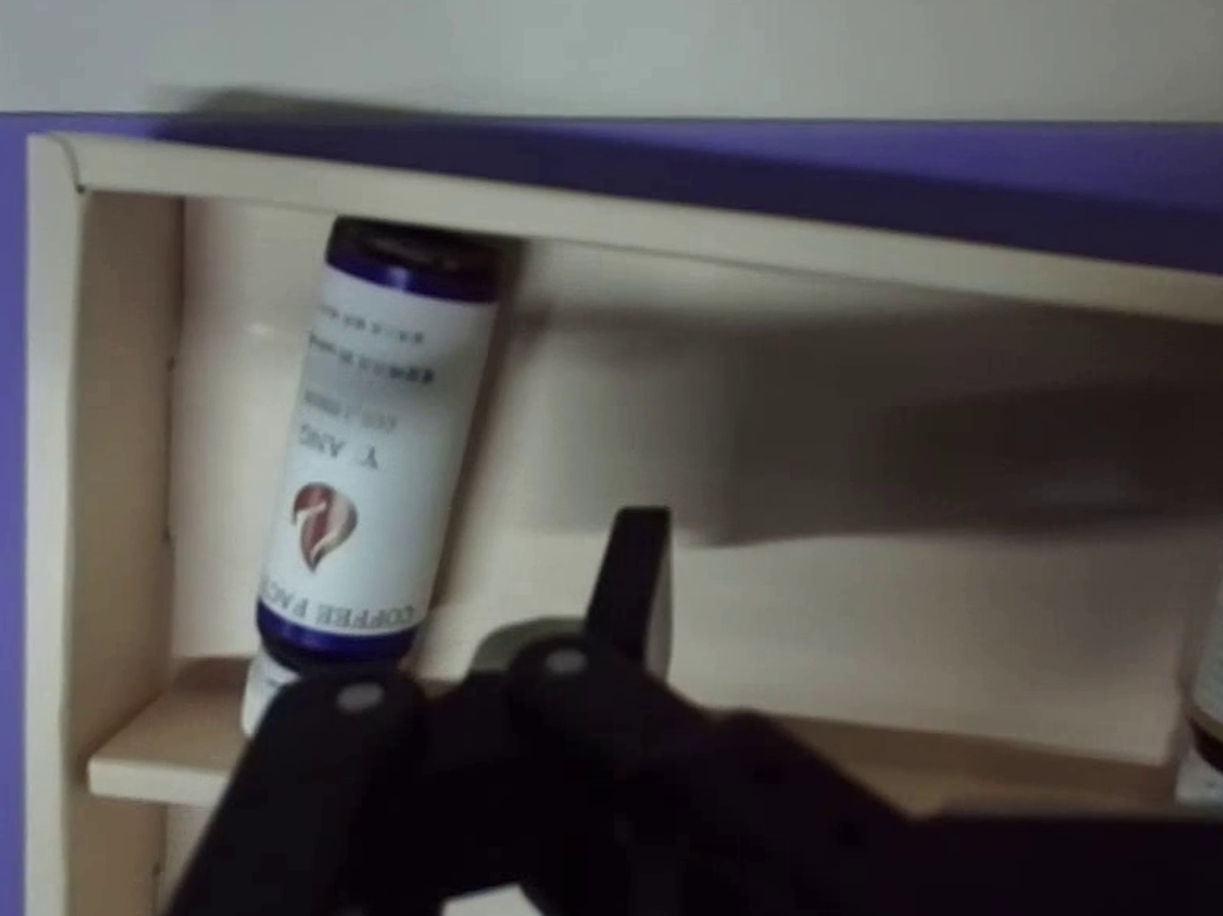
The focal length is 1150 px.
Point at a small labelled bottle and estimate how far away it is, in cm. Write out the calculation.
Pixel: (411, 279)
Edge pixels: (283, 468), (450, 503)
Apparent size = √((450 - 283)² + (503 - 468)²) = 171 px
Real size ≈ 2.3 cm
Depth = focal length × real size / apparent size = 1150 × 2.3 / 171 = 15.5 cm
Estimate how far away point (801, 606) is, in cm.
18.7
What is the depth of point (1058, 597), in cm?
18.7
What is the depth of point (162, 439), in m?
0.176
